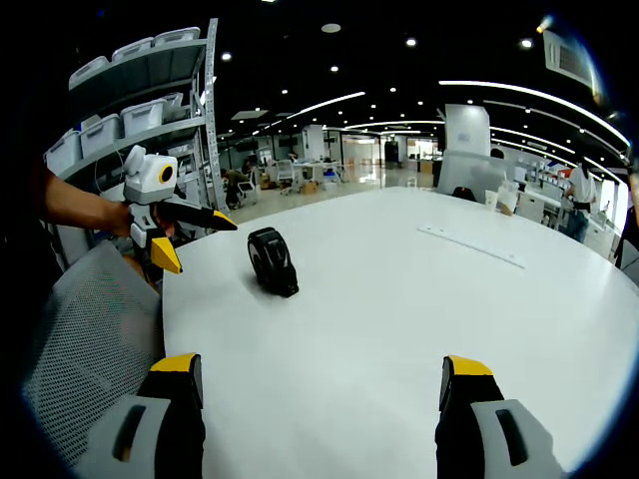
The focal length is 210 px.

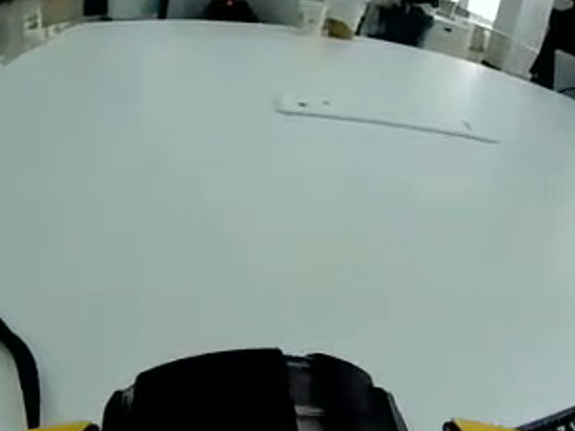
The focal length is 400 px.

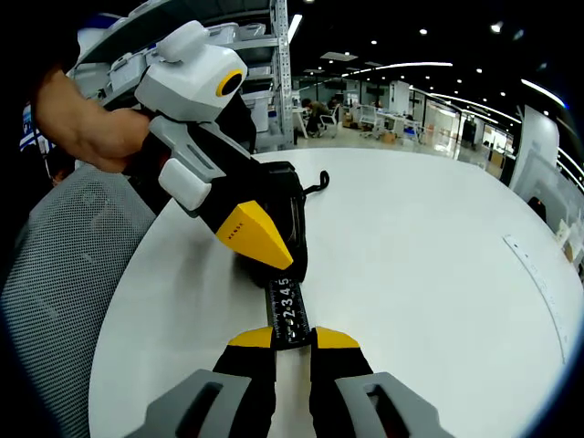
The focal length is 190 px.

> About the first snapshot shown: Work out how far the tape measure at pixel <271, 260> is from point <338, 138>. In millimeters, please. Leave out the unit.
5345
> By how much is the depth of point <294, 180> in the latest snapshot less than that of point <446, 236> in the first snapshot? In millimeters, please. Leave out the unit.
321
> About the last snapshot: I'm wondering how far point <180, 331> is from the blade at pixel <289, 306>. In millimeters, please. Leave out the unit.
92
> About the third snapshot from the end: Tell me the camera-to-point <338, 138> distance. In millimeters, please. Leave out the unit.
4729
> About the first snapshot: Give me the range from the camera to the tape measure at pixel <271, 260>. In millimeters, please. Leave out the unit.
287
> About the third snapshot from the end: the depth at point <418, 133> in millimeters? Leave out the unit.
4524
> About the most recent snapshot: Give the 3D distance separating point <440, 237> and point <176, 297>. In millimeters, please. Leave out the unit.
301
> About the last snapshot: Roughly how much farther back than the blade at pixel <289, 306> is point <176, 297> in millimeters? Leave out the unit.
20
